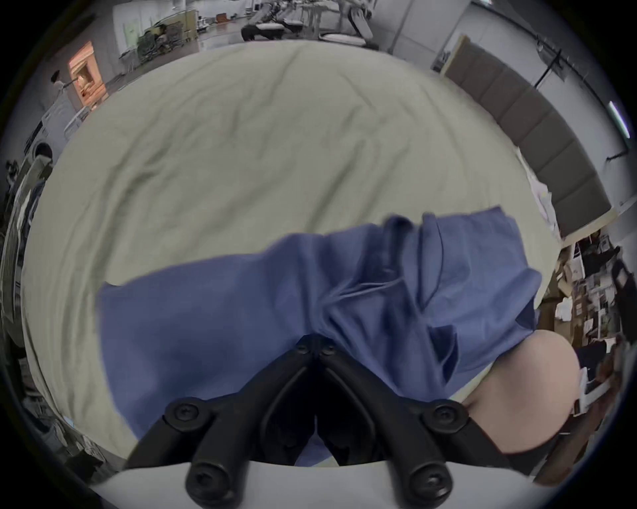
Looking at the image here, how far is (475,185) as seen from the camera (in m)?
0.218

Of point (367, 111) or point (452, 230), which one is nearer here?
point (452, 230)

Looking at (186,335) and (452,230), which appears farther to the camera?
(452,230)

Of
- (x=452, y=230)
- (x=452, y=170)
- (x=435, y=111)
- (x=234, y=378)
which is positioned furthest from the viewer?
(x=435, y=111)

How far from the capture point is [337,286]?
14.5cm

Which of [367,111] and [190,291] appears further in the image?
[367,111]

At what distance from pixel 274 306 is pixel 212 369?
73 millimetres

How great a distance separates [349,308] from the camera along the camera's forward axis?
0.466 ft

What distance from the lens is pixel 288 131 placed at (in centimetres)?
18.3

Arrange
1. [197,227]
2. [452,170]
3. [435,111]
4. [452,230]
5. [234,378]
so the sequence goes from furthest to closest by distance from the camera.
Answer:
[435,111] > [452,170] > [452,230] > [197,227] > [234,378]

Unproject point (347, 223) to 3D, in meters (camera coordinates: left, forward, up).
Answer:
(-0.024, 0.153, 0.026)

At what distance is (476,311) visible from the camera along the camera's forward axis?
154 mm

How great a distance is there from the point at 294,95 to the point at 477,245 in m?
0.329

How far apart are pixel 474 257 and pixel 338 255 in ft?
0.551

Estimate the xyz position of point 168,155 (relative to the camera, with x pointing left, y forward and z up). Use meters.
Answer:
(0.175, 0.152, 0.116)

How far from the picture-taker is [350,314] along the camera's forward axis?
0.141 m

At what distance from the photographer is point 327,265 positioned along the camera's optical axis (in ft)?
0.503

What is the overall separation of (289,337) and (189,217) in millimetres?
129

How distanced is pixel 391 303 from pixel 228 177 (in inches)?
7.22

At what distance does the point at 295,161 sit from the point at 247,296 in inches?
5.14

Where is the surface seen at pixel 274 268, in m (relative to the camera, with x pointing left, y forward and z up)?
(0.035, 0.147, -0.011)

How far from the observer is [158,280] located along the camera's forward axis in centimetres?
12.4

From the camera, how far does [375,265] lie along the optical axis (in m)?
0.160
